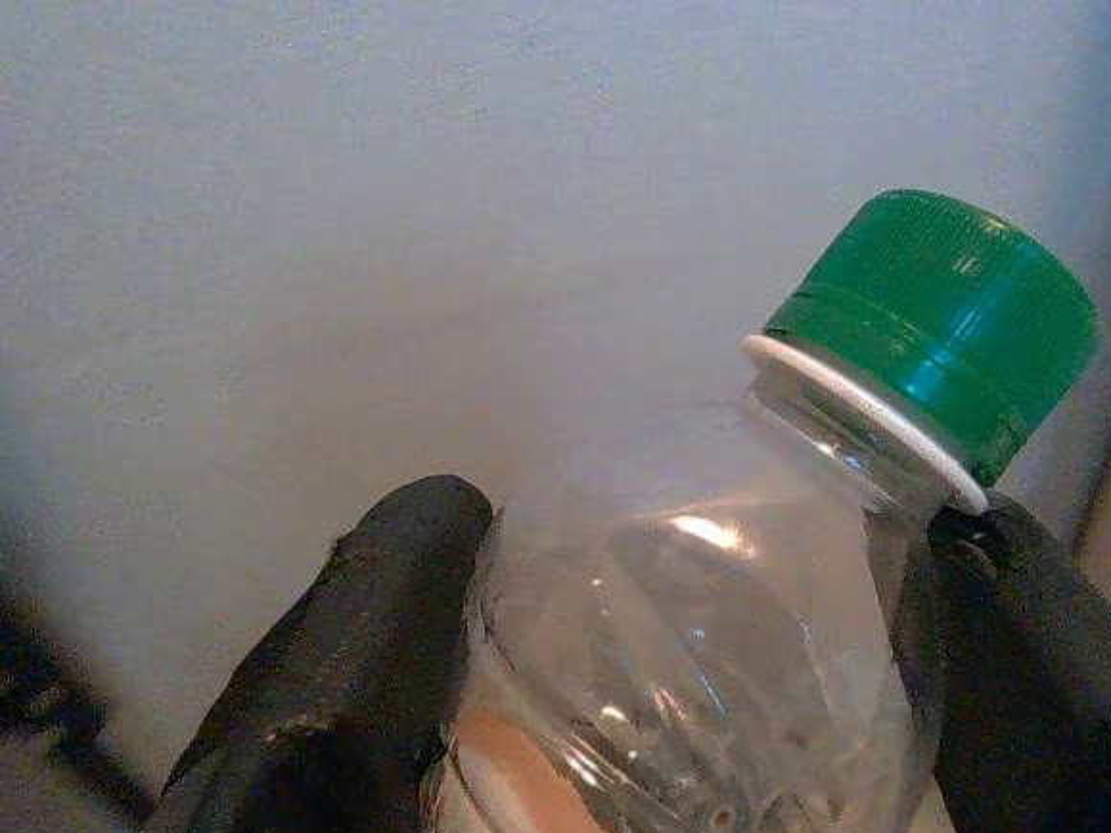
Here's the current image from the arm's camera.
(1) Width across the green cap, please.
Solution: 18 mm
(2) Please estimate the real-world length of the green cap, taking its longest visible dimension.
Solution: 26 mm
